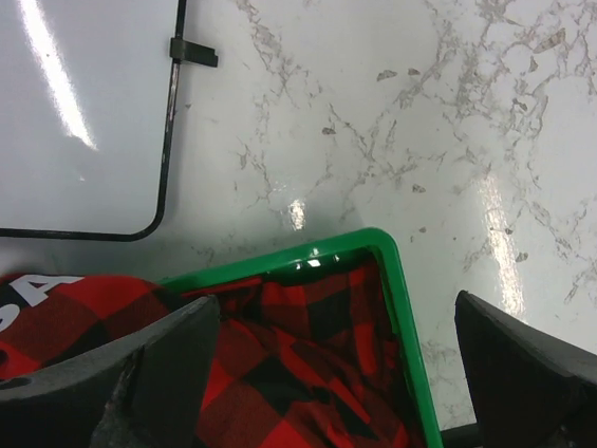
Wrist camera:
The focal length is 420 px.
1. Is the cloth @ (306, 420) found on the right side of the jaws from the camera's view? Reply YES or NO.
NO
